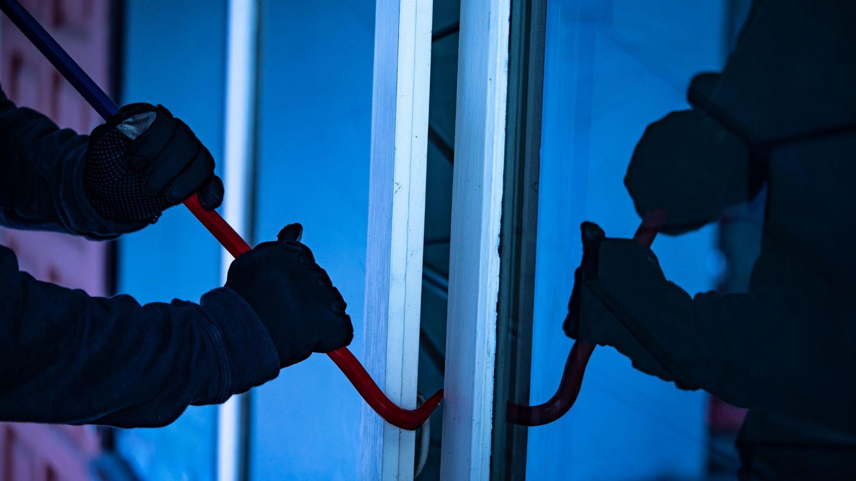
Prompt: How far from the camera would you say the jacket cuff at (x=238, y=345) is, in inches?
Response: About 23.0 in.

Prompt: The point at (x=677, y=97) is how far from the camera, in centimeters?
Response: That's 50.0 cm.

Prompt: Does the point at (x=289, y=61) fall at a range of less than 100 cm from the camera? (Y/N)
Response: Y

